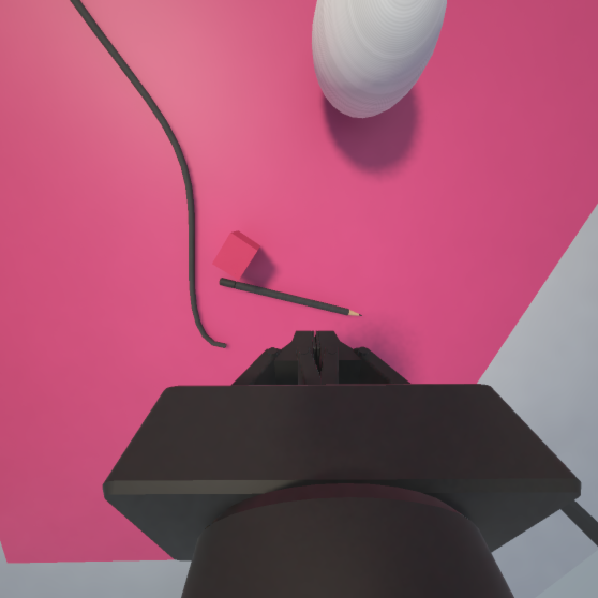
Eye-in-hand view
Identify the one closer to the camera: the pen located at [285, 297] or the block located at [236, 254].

block

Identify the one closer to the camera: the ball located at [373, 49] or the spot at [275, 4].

ball located at [373, 49]

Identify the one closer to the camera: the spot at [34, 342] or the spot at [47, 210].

spot at [47, 210]

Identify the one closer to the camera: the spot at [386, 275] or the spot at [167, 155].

spot at [167, 155]

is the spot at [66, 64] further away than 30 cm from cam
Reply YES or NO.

NO

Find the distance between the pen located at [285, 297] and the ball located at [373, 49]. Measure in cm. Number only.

15.4

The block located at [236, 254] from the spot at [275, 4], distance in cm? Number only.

15.5

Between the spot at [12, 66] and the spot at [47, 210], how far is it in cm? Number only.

8.1

